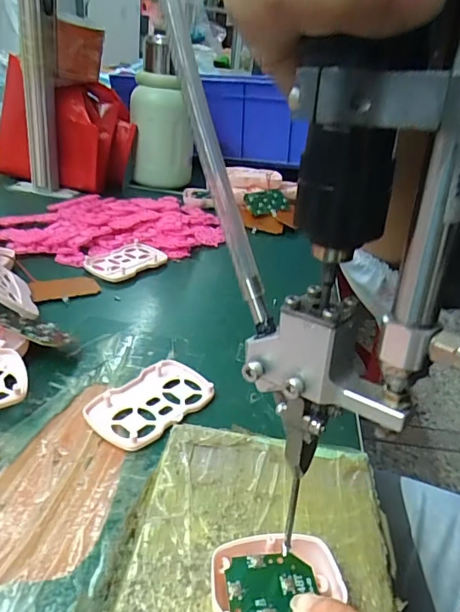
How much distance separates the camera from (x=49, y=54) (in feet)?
1.980

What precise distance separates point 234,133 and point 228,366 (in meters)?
0.633

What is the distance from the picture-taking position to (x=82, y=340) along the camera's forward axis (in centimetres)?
40.3

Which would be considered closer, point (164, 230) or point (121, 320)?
point (121, 320)

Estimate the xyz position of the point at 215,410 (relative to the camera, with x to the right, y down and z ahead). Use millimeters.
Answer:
(-11, 75, 344)

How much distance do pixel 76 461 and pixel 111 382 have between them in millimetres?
78

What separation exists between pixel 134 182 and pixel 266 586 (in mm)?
682

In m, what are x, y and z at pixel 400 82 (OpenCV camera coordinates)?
(0.039, -0.052, 0.111)

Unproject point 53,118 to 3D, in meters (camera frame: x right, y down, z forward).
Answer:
(-0.241, -0.256, 0.653)

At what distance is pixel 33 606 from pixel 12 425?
4.81 inches

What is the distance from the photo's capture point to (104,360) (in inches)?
14.97

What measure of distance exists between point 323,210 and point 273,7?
5.1cm

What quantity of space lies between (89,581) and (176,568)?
4.7 cm

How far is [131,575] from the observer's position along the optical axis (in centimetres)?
21.1

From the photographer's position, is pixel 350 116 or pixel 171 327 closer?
pixel 350 116

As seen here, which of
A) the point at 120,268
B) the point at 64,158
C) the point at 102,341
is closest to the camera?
the point at 102,341

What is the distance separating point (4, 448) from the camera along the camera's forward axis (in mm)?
292

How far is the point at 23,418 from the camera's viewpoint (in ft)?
1.050

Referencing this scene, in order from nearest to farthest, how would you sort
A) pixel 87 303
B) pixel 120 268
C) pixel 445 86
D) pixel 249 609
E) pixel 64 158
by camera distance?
pixel 445 86 → pixel 249 609 → pixel 87 303 → pixel 120 268 → pixel 64 158

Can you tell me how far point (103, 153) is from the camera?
27.58 inches

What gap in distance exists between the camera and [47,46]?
0.596 meters

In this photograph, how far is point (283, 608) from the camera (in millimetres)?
190

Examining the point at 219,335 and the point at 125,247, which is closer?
the point at 219,335
